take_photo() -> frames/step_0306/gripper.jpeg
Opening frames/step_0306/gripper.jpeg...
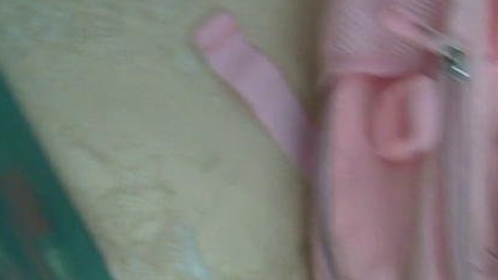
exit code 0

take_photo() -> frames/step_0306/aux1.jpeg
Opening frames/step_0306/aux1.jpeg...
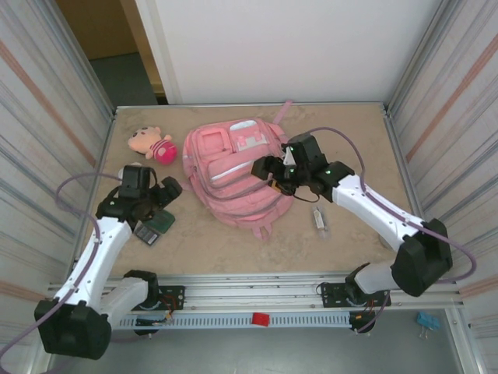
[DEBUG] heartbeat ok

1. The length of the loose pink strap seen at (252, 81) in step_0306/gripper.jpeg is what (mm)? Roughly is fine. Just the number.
83
